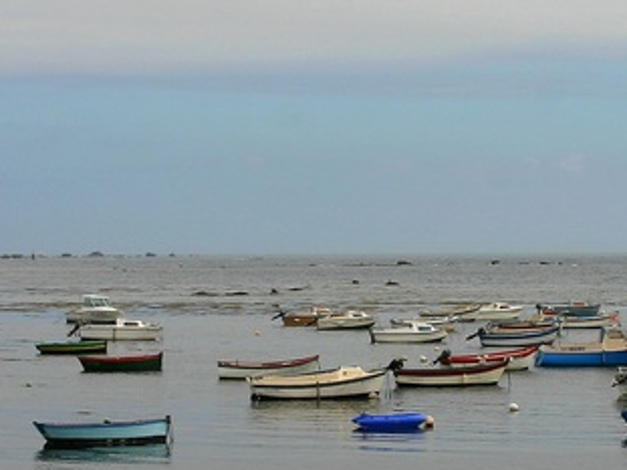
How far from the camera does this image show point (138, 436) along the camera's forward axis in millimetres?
51087

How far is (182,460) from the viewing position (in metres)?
48.5

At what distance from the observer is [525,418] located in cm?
5909

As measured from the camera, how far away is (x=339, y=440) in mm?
53420

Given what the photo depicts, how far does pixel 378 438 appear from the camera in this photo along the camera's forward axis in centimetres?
5355

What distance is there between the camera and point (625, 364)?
78.7 meters

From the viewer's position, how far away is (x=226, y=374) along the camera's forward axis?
77.4m

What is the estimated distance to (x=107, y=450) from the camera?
50.1 meters

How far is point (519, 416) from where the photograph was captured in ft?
196
